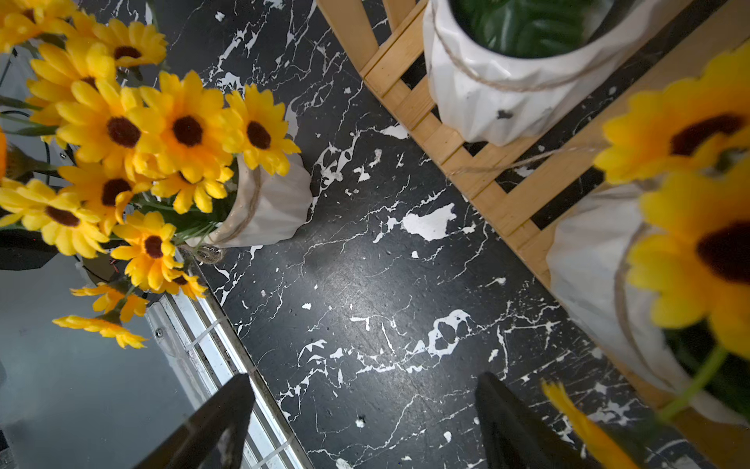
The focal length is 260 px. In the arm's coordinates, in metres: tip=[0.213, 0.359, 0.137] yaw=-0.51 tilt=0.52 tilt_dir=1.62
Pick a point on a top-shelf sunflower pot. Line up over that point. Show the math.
Top-shelf sunflower pot: pixel (501, 96)
Spot straight below the gripper: (410, 300)
Offset right in the image ≈ 0.049 m
Offset up in the image ≈ 0.107 m
Image right, in the arm's axes = (cos(yaw), sin(yaw)) = (cos(-0.51), sin(-0.51)) = (0.873, -0.488)
Image up, in the arm's axes = (-sin(yaw), cos(yaw)) = (0.488, 0.873)
Move = offset right * image right + offset up * image up = 0.049 * (0.873, -0.488) + 0.107 * (0.488, 0.873) = (0.095, 0.069) m
Target = tip + move = (0.213, 0.359) + (0.095, 0.069) = (0.308, 0.428) m
Distance to move = sqrt(0.095^2 + 0.069^2) = 0.117 m
Lined up to begin with (within 0.02 m)? 0.117 >= 0.02, so no
